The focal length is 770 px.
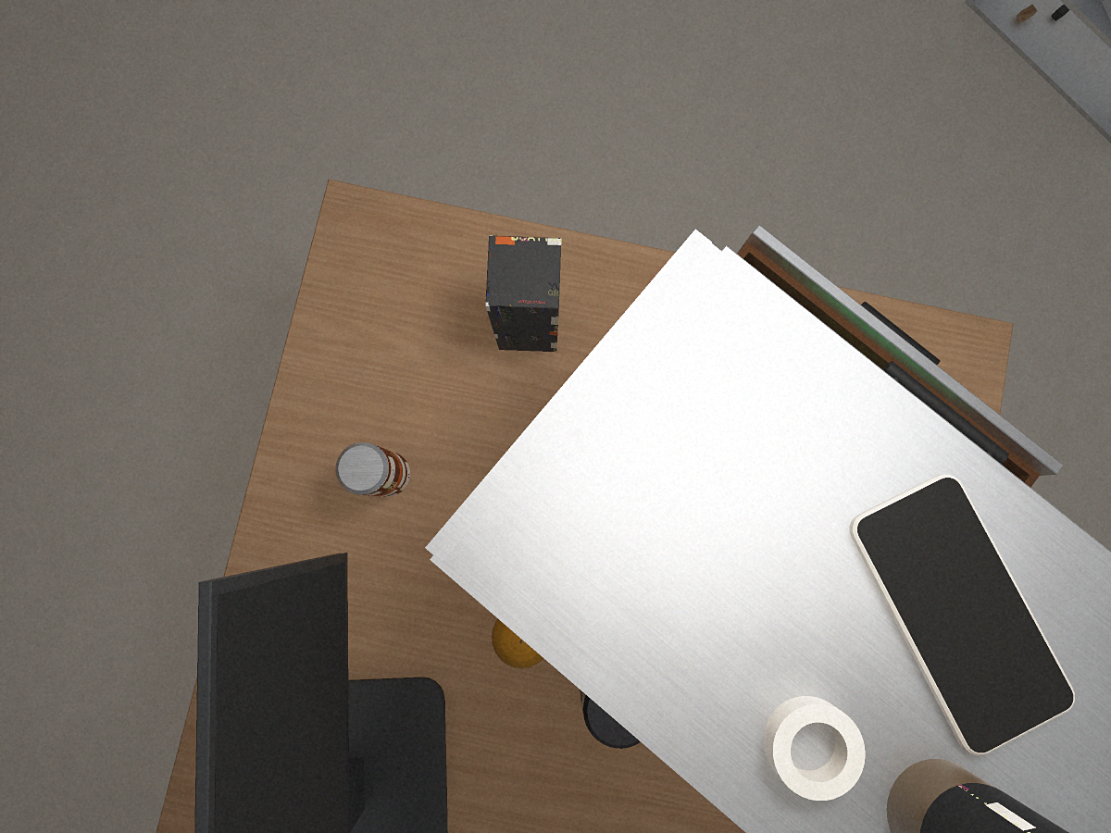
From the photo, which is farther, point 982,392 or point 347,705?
point 982,392

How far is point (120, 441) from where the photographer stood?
1.833 m

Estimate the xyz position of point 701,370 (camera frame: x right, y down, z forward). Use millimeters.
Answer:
(90, -28, 474)

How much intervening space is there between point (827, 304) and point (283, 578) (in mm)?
596

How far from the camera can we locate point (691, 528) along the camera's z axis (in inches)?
18.20

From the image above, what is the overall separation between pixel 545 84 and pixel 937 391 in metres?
1.475

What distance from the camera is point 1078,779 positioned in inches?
17.59

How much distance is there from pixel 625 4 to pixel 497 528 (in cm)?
190.7

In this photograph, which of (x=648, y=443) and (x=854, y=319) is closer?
(x=648, y=443)

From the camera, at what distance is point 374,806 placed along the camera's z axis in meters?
0.849

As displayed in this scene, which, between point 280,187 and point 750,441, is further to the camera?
point 280,187

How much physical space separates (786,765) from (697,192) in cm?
168.8

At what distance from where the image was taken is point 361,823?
847 millimetres

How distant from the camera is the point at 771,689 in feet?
1.481

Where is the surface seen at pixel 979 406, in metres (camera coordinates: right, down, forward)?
(0.429, -0.010, 0.777)

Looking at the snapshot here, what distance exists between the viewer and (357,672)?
34.49 inches

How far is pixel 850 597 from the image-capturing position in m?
0.458
